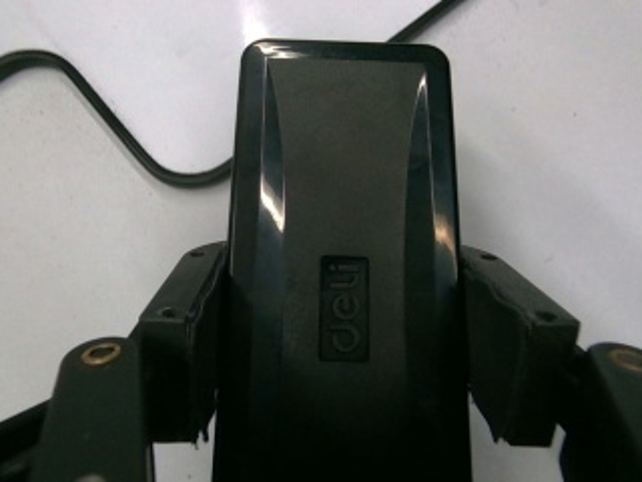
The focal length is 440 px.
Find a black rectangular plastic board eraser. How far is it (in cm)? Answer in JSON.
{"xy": [344, 370], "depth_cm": 7.5}
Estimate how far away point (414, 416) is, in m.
0.074
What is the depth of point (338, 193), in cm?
8.0
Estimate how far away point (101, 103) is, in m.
0.143
